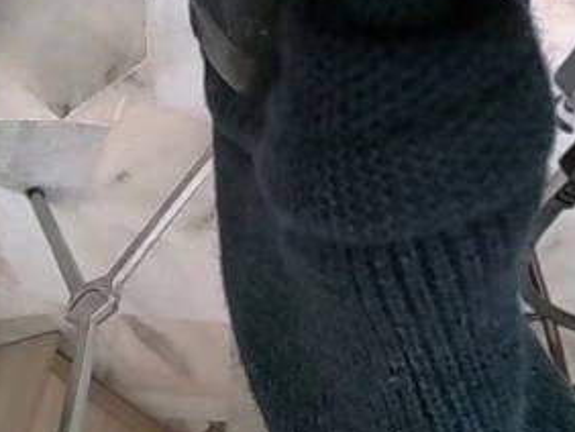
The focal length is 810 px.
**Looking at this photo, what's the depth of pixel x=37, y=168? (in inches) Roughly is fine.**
52 inches

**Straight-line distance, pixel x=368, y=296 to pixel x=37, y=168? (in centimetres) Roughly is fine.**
133 centimetres

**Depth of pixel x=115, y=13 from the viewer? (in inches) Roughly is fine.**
43 inches

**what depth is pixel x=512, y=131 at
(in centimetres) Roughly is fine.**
6 centimetres

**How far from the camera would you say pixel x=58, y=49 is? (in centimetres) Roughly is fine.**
114 centimetres

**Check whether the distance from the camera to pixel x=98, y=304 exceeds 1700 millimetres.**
no

